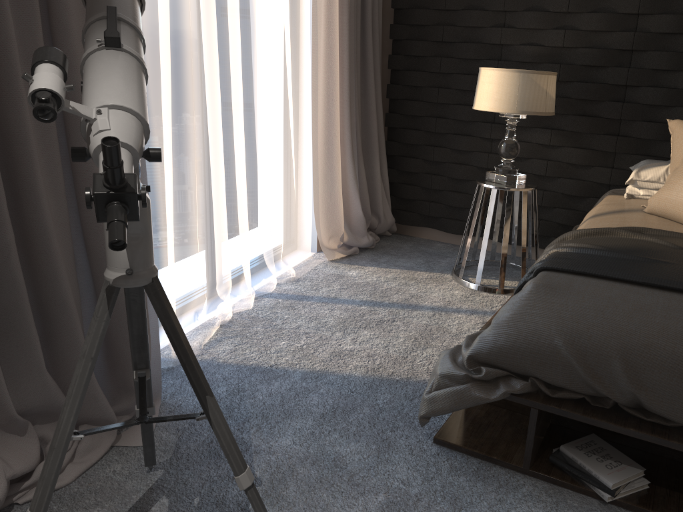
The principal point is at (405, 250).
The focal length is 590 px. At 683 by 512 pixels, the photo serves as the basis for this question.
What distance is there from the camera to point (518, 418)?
6.91 feet

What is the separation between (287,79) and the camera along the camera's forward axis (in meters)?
3.04

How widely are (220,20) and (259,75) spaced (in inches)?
12.9

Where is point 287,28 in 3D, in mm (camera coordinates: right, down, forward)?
(-598, -1118, 2957)

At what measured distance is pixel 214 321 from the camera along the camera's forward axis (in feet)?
9.00

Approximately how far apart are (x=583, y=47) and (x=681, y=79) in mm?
598

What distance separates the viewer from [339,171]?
363 centimetres

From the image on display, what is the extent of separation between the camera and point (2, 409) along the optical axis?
1551mm

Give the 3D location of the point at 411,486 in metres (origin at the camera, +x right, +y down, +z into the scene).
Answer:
(0.01, 0.71, 1.76)

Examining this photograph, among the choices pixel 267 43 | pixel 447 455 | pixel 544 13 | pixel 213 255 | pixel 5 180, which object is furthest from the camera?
pixel 544 13

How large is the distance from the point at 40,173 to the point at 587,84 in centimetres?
300

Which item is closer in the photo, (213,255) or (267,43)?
(213,255)

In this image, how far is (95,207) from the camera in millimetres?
808

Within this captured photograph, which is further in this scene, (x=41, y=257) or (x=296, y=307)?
(x=296, y=307)

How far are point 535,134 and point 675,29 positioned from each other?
974 millimetres

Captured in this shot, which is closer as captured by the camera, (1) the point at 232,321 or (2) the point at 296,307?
(1) the point at 232,321

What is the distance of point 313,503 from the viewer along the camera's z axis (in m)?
1.66

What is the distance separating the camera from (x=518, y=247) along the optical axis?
4.10m

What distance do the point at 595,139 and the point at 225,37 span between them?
89.9 inches

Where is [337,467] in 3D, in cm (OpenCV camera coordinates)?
(-21, 67, 182)

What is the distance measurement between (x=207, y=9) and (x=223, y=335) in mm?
1371

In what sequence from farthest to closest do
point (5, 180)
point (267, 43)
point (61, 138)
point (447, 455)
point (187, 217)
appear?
point (267, 43) > point (187, 217) > point (447, 455) > point (61, 138) > point (5, 180)

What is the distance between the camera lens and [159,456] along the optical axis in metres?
1.81
